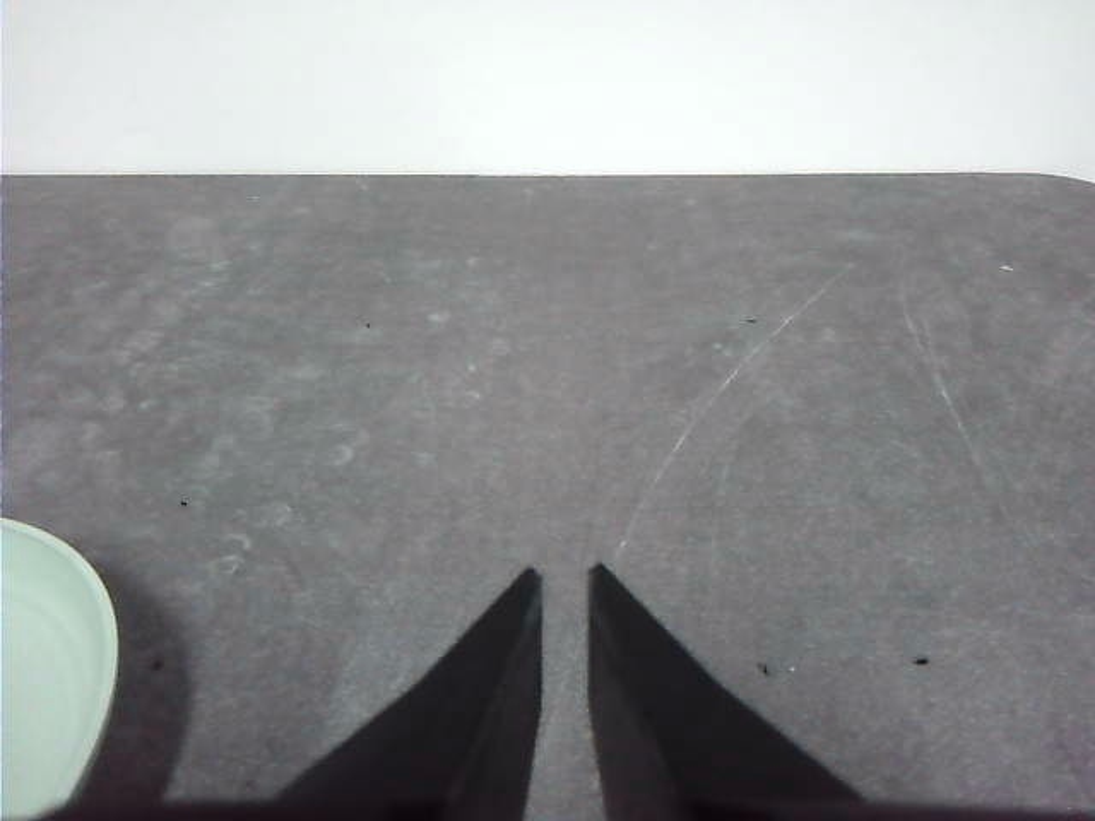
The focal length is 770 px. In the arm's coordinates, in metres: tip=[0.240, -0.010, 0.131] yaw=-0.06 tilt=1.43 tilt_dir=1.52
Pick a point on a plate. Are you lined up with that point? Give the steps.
Plate: pixel (50, 667)
Going straight down, the gripper lands: below the image
Error right in the image ~ -0.165 m
Error up in the image ~ 0.077 m
Image right, in the arm's axes = (cos(yaw), sin(yaw)) = (cos(-0.06), sin(-0.06)) = (0.998, -0.060)
Image up, in the arm's axes = (-sin(yaw), cos(yaw)) = (0.060, 0.998)
Move = error right * image right + error up * image up = -0.165 * (0.998, -0.060) + 0.077 * (0.060, 0.998) = (-0.160, 0.087) m
New position = tip + move = (0.240, -0.010) + (-0.160, 0.087) = (0.080, 0.077) m
Distance to move = sqrt((-0.160)**2 + 0.087**2) = 0.182 m
Lined up (within 0.02 m)? 0.182 >= 0.02, so no
